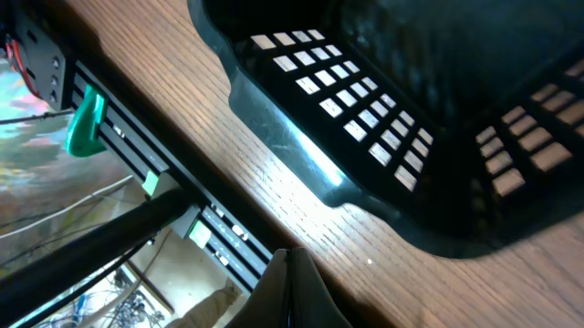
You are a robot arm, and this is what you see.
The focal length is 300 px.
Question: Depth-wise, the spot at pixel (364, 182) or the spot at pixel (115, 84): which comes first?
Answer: spot at pixel (364, 182)

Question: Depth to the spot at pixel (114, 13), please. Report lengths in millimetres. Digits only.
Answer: 241

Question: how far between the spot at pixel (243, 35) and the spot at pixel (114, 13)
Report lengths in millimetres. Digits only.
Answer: 196

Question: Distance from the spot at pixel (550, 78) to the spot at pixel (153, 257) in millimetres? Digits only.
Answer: 2789

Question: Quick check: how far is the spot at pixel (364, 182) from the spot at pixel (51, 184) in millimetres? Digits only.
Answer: 1909

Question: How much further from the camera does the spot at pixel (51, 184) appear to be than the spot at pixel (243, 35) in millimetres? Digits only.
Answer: 1411

